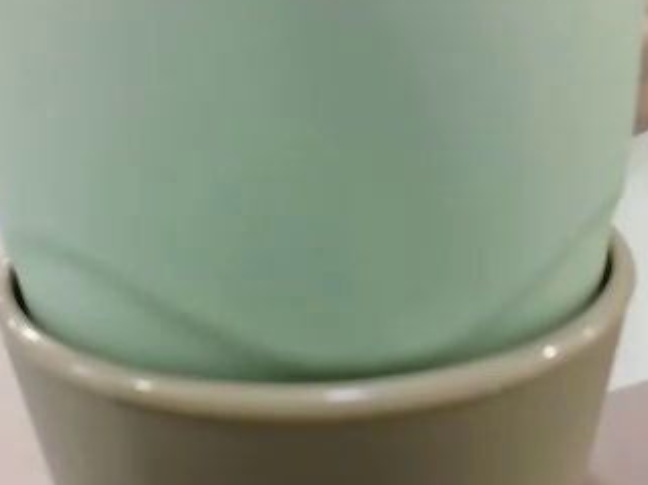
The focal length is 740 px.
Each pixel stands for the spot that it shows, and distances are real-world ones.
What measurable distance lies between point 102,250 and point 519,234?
3.8 cm

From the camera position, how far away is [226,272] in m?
0.06

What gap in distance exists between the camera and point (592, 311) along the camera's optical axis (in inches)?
2.84

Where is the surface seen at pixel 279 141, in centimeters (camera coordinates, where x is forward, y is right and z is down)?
(5.8, -0.3, -0.8)

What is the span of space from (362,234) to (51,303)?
0.109 ft

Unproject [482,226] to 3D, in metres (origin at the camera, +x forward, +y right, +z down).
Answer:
(0.063, 0.014, -0.002)

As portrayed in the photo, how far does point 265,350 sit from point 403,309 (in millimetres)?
13

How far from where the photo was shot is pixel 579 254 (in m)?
0.07

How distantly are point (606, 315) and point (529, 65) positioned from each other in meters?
0.03

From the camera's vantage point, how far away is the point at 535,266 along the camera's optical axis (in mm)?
68

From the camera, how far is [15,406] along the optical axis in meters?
0.46

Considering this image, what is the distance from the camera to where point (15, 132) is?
0.06 m

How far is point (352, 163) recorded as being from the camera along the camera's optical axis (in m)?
0.06

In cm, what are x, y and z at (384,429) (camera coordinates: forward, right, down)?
(6.2, 0.5, 1.6)

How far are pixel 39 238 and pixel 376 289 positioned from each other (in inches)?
1.30

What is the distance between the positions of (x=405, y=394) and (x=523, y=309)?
0.61 inches

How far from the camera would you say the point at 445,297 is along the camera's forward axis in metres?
0.07

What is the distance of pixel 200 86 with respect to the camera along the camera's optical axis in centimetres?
5.6
